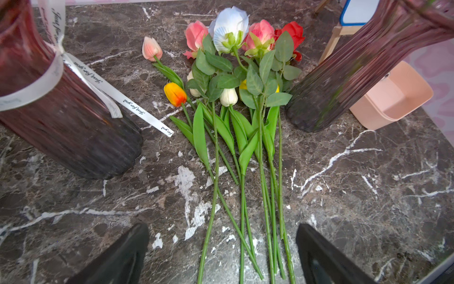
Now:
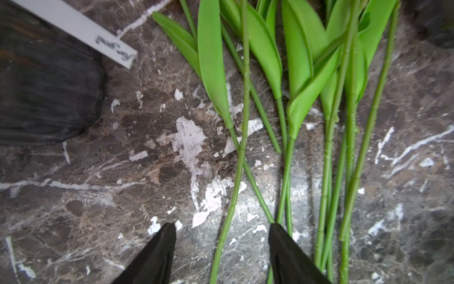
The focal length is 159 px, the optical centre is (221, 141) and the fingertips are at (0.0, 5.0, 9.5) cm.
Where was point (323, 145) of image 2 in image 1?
[261, 179]
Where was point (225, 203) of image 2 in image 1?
[207, 219]
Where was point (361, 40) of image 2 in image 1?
[267, 129]
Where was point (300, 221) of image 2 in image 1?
[256, 230]
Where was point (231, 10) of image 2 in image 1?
[208, 116]
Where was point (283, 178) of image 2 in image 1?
[241, 200]
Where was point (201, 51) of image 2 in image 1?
[194, 132]
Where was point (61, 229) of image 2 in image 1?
[84, 249]
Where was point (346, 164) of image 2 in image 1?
[274, 189]
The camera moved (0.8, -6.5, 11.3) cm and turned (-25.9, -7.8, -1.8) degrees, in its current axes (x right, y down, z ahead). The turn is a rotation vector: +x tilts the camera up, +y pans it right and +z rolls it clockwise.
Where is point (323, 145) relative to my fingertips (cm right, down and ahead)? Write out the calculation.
In image 1: (261, 179)
Lens distortion: small
Without the rotation = (261, 179) rotated by (25.9, 7.8, 1.8) degrees = (285, 107)
Parallax in x = 285 - 323 = -38 px
Pixels from centre = 285 - 221 = 64 px
Depth = (focal length · move right - pixels from centre · move ahead) / parallax = (159 · 0.8 - 64 · 11.3) / (-38) = (127.2 - 723.2) / (-38) = -596 / (-38) = 15.7 cm
Right of the camera = (x - centre x) · depth / focal length = (323 - 221) · 15.7 / 159 = 10.1 cm
Down from the camera = (y - centre y) · depth / focal length = (145 - 141) · 15.7 / 159 = 0.4 cm
From the fingertips = (right, down, depth) - fingertips = (10.1, 0.4, 15.7) - (0.0, 5.0, 9.5) = (10.1, -4.6, 6.2) cm
Between the fingers? no
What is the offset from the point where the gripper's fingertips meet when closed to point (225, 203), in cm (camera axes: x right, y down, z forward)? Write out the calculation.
In image 1: (207, 219)
Lens distortion: small
Without the rotation = (207, 219) rotated by (25.9, 7.8, 1.8) degrees = (228, 141)
Parallax in y = 141 - 203 = -62 px
Pixels from centre = 141 - 141 = 0 px
Depth = (focal length · move down - pixels from centre · move ahead) / parallax = (159 · (-6.5) - 0 · 11.3) / (-62) = (-1033.5 - 0) / (-62) = -1033.5 / (-62) = 16.7 cm
Right of the camera ≈ 0.3 cm
Down from the camera ≈ 6.0 cm
From the fingertips = (right, down, depth) - fingertips = (0.3, 6.0, 16.7) - (0.0, 5.0, 9.5) = (0.3, 1.0, 7.2) cm
Between the fingers? no
